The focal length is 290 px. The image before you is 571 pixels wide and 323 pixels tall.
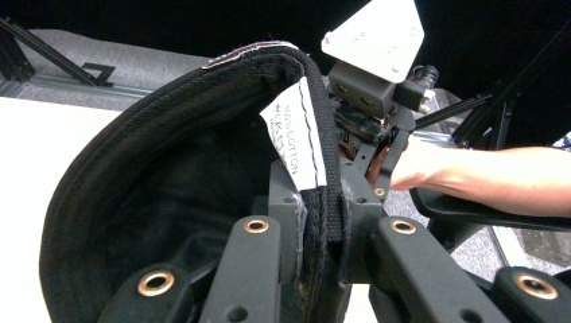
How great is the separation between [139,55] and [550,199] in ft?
5.01

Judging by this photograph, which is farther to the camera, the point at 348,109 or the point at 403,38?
the point at 348,109

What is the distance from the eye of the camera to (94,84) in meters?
1.20

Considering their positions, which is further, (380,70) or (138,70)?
(138,70)

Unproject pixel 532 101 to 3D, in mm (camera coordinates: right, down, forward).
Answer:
(984, -240, 1155)

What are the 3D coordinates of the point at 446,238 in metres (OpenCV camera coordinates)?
(0.253, 0.122, 0.458)

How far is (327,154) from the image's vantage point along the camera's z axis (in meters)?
0.09

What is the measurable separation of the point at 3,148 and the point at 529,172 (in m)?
0.59

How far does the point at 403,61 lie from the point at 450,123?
1.45 metres

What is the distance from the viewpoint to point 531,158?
0.32 metres

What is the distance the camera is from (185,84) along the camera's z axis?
10.3cm

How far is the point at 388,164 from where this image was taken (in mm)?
197

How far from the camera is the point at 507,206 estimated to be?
1.097 ft

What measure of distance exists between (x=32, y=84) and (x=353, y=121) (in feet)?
4.72

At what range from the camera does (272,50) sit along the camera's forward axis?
103 mm

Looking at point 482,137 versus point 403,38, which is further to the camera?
point 482,137

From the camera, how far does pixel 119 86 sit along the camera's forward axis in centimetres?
122.5
